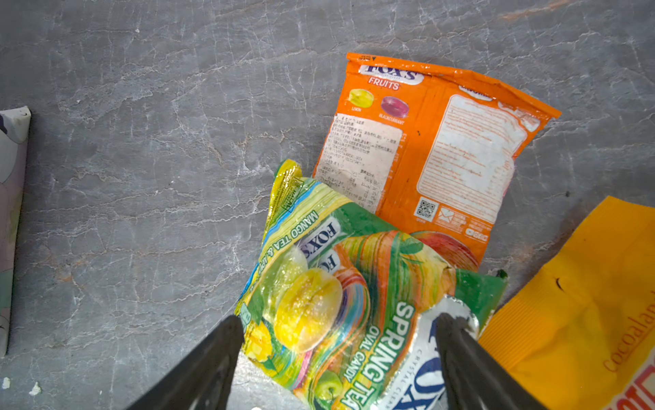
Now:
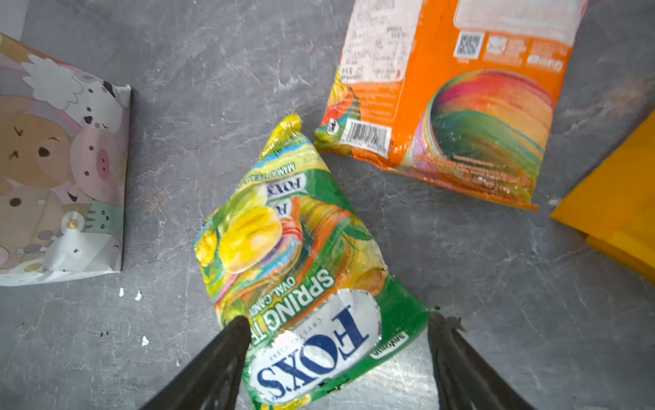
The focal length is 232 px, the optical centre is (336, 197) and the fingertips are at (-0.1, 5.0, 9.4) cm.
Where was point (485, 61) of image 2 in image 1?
[437, 224]
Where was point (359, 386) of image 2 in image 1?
out of view
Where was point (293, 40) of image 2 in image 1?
[262, 124]
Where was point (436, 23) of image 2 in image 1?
[403, 183]
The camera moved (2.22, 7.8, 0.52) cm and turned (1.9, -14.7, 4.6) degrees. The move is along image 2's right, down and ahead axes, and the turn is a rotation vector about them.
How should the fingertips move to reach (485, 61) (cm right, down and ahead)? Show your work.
Same point in image 1: (437, 224)
Lens distortion: small
Corrected for the turn = (437, 224) rotated by (-1.9, 14.7, -4.6) degrees = (522, 225)
Disparity in y = 225 - 61 = 164 px
Pixels from centre = 225 - 197 = 28 px
Depth = (focal length * move down - pixels from centre * move ahead) / disparity = (232 * 7.8 - 28 * 0.52) / 164 = (1809.6 - 14.56) / 164 = 1795.04 / 164 = 10.9 cm
Right of the camera: about 7.0 cm
Down from the camera: about -5.9 cm
From the fingertips = (right, down, depth) - fingertips = (7.0, -5.9, 10.9) - (-0.1, 5.0, 9.4) = (7.1, -10.9, 1.5) cm
Between the fingers? no
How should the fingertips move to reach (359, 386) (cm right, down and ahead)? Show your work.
Same point in image 1: out of view, so can't triangulate
Estimated depth: about 14.5 cm
Right of the camera: about 1.4 cm
Down from the camera: about 11.1 cm
From the fingertips = (right, down, depth) - fingertips = (1.4, 11.1, 14.5) - (-0.1, 5.0, 9.4) = (1.5, 6.1, 5.1) cm
Between the fingers? no
